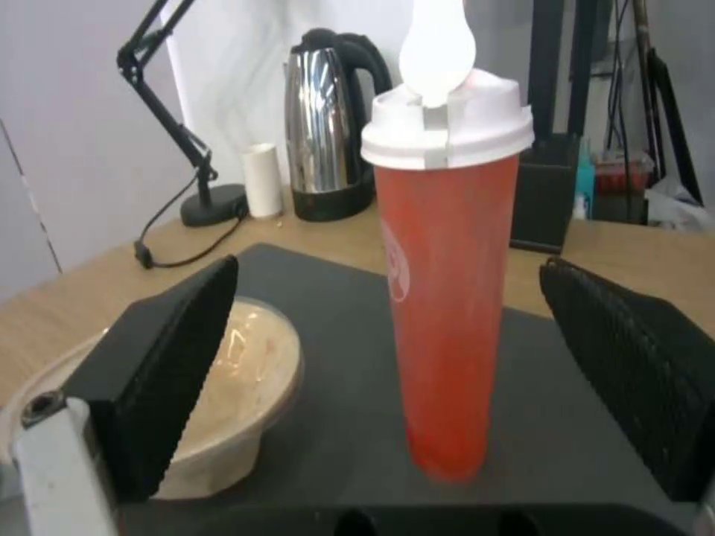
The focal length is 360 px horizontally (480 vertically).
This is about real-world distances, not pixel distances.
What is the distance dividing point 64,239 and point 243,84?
0.60 m

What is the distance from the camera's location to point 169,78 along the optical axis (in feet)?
3.36

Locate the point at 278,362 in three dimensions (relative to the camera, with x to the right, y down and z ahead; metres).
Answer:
(-0.059, 0.052, 0.263)

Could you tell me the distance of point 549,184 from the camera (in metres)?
0.44

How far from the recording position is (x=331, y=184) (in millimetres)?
633

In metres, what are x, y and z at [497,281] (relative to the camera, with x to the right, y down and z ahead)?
(0.075, 0.006, 0.196)

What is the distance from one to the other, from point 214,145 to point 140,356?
106.8 cm

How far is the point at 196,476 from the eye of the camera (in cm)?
22.5

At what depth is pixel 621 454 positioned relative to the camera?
9.76 inches

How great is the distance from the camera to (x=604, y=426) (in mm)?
267

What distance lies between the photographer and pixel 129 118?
99.7 centimetres

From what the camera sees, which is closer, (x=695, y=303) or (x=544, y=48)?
(x=695, y=303)

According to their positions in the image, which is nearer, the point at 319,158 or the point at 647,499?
the point at 647,499

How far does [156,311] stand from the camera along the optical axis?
0.09 m

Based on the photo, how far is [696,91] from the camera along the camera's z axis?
2.28 metres

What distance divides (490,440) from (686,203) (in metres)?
2.18

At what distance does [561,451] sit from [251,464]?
221 millimetres

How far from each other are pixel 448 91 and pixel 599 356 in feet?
0.30

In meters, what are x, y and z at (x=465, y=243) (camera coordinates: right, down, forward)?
(0.052, -0.009, 0.177)

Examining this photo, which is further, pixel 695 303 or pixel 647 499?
pixel 695 303

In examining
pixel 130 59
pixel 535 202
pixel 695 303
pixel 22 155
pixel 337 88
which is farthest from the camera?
pixel 22 155

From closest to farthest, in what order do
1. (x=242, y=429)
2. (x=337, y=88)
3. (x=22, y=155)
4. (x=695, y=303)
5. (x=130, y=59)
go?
(x=242, y=429), (x=695, y=303), (x=337, y=88), (x=130, y=59), (x=22, y=155)

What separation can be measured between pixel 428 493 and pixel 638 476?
0.450 ft
